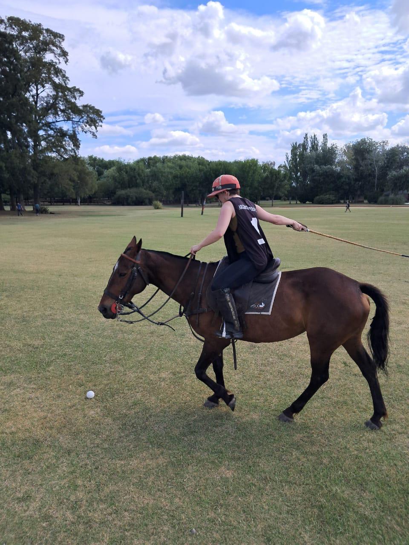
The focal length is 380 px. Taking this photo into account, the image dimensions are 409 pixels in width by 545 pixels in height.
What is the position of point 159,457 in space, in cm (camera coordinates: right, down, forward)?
(-48, 198, 400)

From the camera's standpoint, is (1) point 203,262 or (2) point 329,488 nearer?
(2) point 329,488

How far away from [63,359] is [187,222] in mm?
33168

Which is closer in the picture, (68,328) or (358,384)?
(358,384)

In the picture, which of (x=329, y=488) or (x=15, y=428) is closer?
(x=329, y=488)

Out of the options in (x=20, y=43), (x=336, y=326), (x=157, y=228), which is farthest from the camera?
(x=20, y=43)

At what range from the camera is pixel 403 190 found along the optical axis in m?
78.2

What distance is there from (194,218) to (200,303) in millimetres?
42385

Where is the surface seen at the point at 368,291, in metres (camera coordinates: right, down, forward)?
(2.03, 0.23, 4.64)

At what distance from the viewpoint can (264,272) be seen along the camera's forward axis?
462 centimetres

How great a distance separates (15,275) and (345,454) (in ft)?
40.3

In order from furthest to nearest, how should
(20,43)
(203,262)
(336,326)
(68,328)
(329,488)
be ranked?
1. (20,43)
2. (68,328)
3. (203,262)
4. (336,326)
5. (329,488)

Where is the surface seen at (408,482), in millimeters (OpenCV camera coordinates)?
(1966, 2023, 3621)

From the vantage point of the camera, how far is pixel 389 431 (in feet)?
14.5

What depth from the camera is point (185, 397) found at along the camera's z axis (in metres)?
5.32

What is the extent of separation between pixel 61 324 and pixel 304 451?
19.8 feet

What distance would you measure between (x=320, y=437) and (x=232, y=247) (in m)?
2.45

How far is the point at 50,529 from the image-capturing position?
10.4 ft

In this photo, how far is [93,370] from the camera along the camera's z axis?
6129 millimetres

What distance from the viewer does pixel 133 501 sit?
3.41 m

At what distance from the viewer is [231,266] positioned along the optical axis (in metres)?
4.49

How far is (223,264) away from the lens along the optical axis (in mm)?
4777

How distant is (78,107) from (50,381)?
54.1 meters
